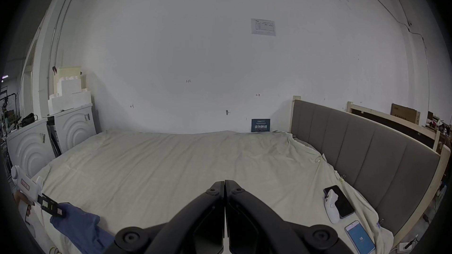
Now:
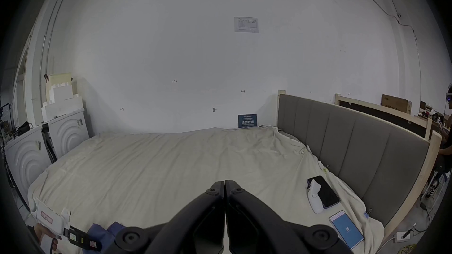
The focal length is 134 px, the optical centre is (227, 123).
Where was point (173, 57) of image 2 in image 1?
[187, 56]
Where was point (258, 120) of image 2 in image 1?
[272, 125]
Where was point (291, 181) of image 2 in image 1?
[309, 190]
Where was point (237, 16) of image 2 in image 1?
[254, 18]
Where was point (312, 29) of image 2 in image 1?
[327, 35]
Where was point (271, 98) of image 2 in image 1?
[286, 103]
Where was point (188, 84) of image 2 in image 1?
[202, 84]
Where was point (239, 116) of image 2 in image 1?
[253, 120]
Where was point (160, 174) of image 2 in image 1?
[172, 178]
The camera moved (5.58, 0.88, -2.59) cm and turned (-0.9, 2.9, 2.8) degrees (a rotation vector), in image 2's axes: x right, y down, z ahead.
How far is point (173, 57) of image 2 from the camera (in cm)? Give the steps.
Match in image 1: (187, 56)
Lens distortion: too large to triangulate
Depth by eye ≈ 104.5 cm
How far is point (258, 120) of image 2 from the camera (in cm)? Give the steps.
Match in image 1: (272, 125)
Lens distortion: small
Corrected for the turn = (272, 125) rotated by (0.9, -2.9, -2.8) degrees = (265, 121)
Shift in x = 265 - 258 = 7 px, too small to triangulate
Depth by eye ≈ 125.9 cm
